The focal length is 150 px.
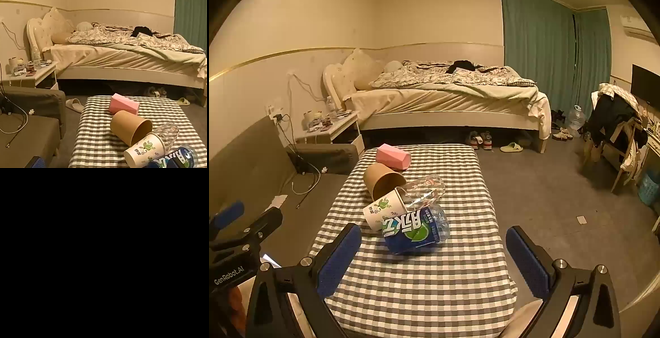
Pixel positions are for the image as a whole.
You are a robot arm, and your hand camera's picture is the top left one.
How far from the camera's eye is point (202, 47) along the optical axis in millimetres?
2732

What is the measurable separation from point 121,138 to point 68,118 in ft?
3.409

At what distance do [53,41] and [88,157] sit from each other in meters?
1.729

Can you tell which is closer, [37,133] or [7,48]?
[37,133]

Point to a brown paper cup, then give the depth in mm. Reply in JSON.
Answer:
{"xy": [130, 127], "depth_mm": 344}

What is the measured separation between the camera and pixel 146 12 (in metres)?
2.588

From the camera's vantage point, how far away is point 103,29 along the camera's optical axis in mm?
1954

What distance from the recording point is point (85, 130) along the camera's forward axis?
16.68 inches

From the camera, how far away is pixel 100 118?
485 millimetres

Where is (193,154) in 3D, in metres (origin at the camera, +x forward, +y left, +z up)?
(0.255, -0.203, -0.147)

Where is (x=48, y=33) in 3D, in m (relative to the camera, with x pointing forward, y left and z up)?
(1.718, 0.679, 0.677)

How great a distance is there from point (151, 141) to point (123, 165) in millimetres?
88

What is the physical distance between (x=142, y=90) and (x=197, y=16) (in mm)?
2351

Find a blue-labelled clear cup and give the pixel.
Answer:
(185, 156)

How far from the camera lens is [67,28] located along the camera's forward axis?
2361 mm

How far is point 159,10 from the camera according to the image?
99.89 inches

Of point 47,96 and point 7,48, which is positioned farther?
point 7,48

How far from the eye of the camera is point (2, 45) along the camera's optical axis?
3.439 feet

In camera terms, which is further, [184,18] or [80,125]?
[184,18]

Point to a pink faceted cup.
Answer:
(124, 106)

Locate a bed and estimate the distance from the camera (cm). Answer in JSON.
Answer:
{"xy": [130, 55], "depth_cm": 146.5}
